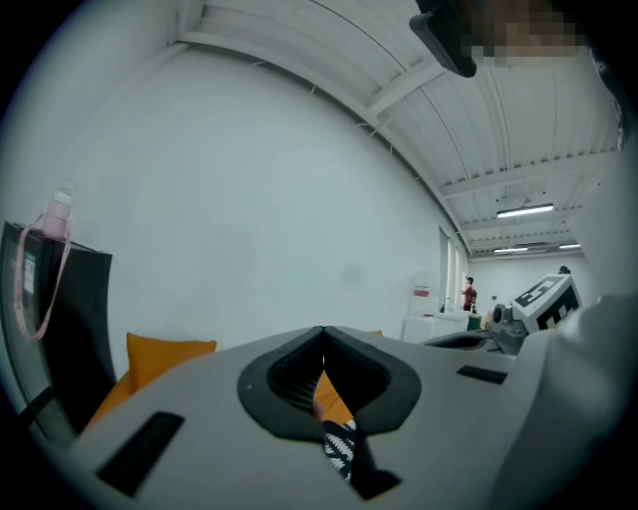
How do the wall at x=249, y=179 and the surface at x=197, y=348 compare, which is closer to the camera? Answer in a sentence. In the comparison between the wall at x=249, y=179 and the surface at x=197, y=348, the closer to the camera is the surface at x=197, y=348.
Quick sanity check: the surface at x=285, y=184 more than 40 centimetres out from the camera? yes
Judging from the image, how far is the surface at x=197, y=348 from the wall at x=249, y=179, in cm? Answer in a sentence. The real-world distance between the surface at x=197, y=348 and the wall at x=249, y=179 is approximately 82 centimetres.
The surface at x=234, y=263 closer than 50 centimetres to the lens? no
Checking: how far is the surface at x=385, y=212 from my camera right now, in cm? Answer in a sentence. From the viewpoint of this photo, the surface at x=385, y=212 is 133 centimetres away.
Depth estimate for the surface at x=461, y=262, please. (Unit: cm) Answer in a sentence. The surface at x=461, y=262 lies at roughly 393 centimetres from the camera.
